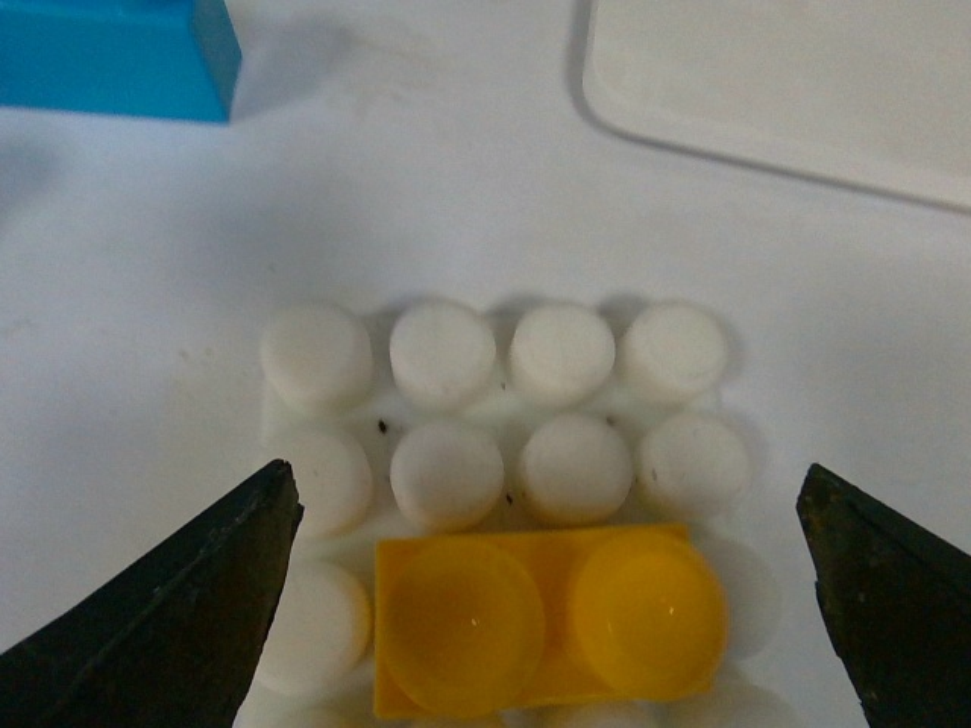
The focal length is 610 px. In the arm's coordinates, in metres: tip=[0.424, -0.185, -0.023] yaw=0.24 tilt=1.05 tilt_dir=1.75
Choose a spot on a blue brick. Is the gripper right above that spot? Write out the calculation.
Blue brick: at (114, 58)
Spot straight below the gripper: (499, 550)
Gap right in the image ≈ -0.116 m
Gap up in the image ≈ 0.128 m
Image right, in the arm's axes = (cos(yaw), sin(yaw)) = (cos(0.24), sin(0.24)) = (0.971, 0.238)
Image up, in the arm's axes = (-sin(yaw), cos(yaw)) = (-0.238, 0.971)
Move = gap right · image right + gap up · image up = -0.116 · (0.971, 0.238) + 0.128 · (-0.238, 0.971) = (-0.143, 0.097) m
New position = tip + move = (0.424, -0.185) + (-0.143, 0.097) = (0.281, -0.088) m
Length of the move = √((-0.143)² + 0.097²) = 0.173 m
Lined up (within 0.02 m)? 0.173 ≥ 0.02, so no
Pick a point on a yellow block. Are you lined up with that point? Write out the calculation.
Yellow block: at (539, 615)
Spot straight below the gripper: (499, 550)
Gap right in the image ≈ 0.000 m
Gap up in the image ≈ -0.020 m
Image right, in the arm's axes = (cos(yaw), sin(yaw)) = (cos(0.24), sin(0.24)) = (0.971, 0.238)
Image up, in the arm's axes = (-sin(yaw), cos(yaw)) = (-0.238, 0.971)
Move = gap right · image right + gap up · image up = 0.000 · (0.971, 0.238) + (-0.020) · (-0.238, 0.971) = (0.005, -0.019) m
New position = tip + move = (0.424, -0.185) + (0.005, -0.019) = (0.429, -0.204) m
Length of the move = √(0.005² + (-0.019)²) = 0.01965 m
Lined up (within 0.02 m)? 0.01965 < 0.02, so yes
